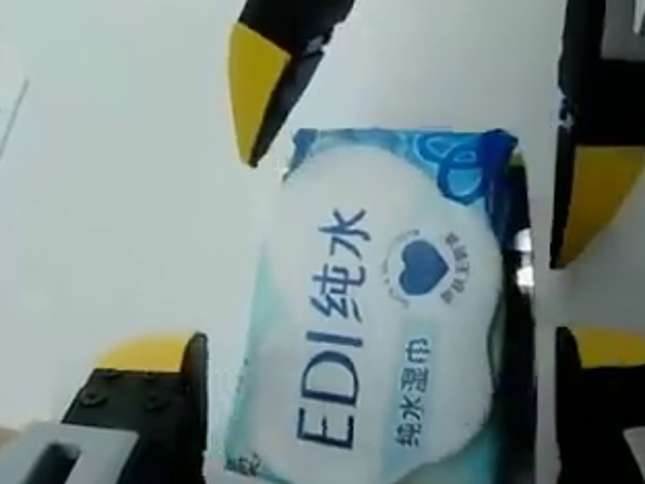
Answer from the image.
point (431, 189) vs point (135, 454) nearer	point (135, 454)
point (627, 166) vs point (542, 408) nearer	point (627, 166)
point (191, 377) vs point (50, 311) nearer	point (191, 377)
point (482, 13) z-depth	8.7 in
